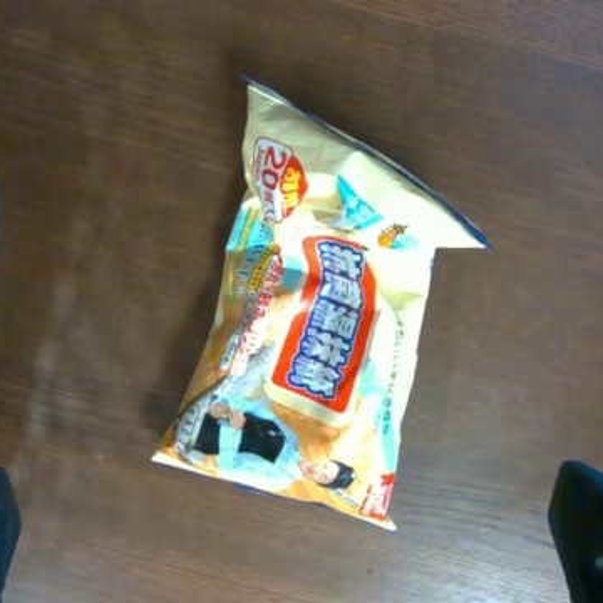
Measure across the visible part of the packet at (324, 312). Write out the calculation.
Actual size ~ 17.8 cm
Opposite edges: (273, 491), (372, 149)
Size in pixels = sqrt((372 - 273)**2 + (491 - 149)**2) = 356 px
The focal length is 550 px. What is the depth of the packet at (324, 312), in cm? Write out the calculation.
Depth = focal length * actual size / size in pixels = 550 * 17.8 / 356 = 27.5 cm
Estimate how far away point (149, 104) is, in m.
0.300
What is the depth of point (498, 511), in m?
0.319
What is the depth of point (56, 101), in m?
0.301
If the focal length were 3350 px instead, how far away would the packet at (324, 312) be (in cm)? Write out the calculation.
Depth = focal length * actual size / size in pixels = 3350 * 17.8 / 356 = 167.5 cm
